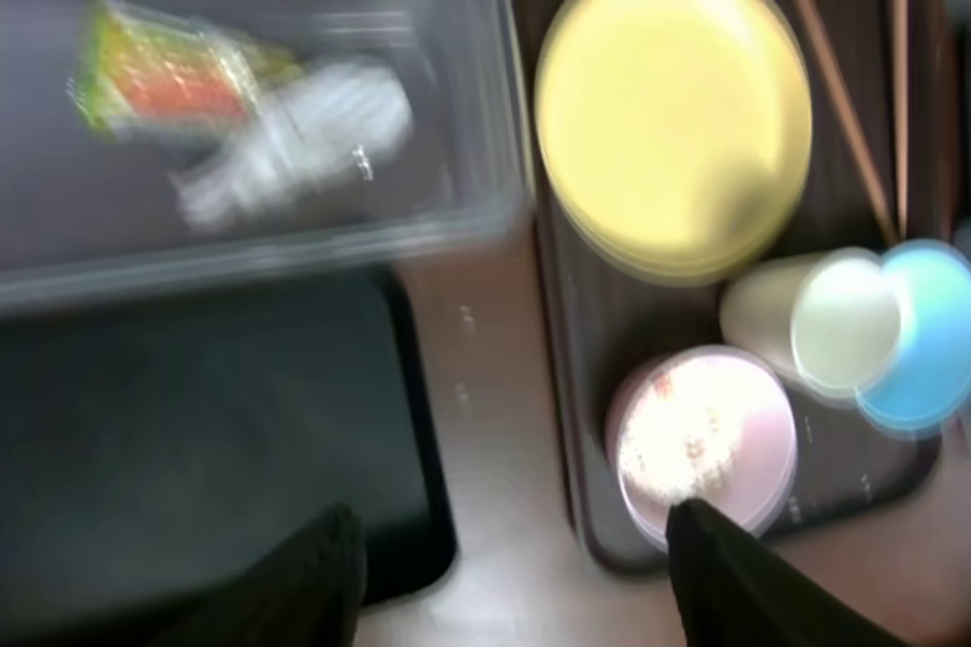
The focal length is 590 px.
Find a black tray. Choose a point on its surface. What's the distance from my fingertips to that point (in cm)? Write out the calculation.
Where the fingertips would meet: at (504, 531), depth ≈ 9.5 cm
Black tray: at (155, 428), depth ≈ 31.3 cm
Forward = object depth - fingertip depth = 31.3 - 9.5 = 21.8 cm
Right of the fingertips ≈ -19.1 cm
Down from the fingertips ≈ 2.2 cm
Total distance = √(forward² + right² + down²) = √(21.8² + (-19.1)² + 2.2²) = 29.1 cm
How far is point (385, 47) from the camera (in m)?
0.32
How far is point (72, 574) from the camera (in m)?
0.31
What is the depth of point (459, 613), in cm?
37.0
